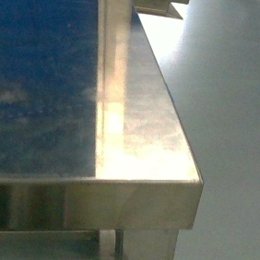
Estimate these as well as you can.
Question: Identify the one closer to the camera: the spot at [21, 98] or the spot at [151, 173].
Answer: I'd say the spot at [151, 173].

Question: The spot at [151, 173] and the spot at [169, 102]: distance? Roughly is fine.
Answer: Close to 83 millimeters.

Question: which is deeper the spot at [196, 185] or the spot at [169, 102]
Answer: It would be the spot at [169, 102].

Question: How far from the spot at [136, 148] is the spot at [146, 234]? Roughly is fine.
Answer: Straight line: 59 millimeters.

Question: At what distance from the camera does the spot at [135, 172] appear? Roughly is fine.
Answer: Maybe 209 millimeters.

